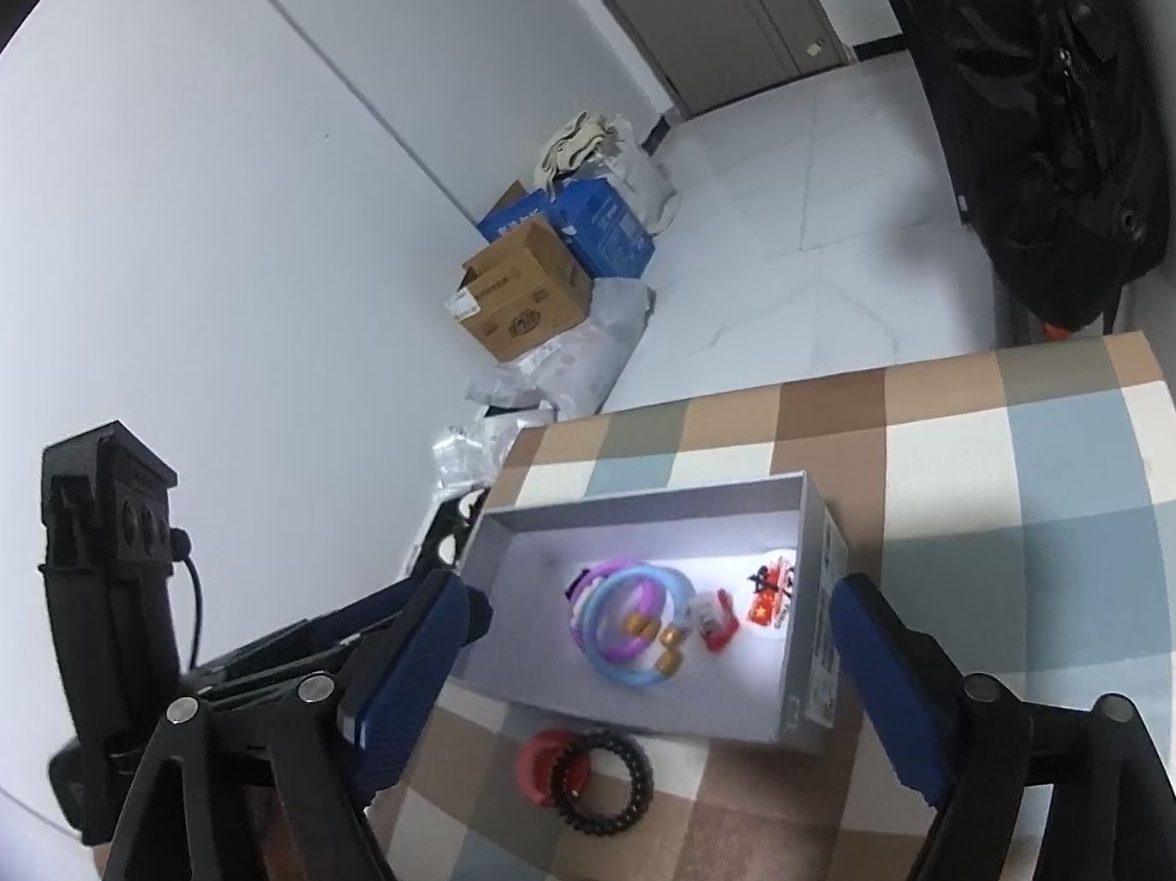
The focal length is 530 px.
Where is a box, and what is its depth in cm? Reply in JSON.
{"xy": [525, 288], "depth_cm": 110.5}
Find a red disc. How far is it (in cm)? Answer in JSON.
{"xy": [534, 760], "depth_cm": 22.8}
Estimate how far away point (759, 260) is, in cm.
118.8
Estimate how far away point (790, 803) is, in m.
0.166
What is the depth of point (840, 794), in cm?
15.8
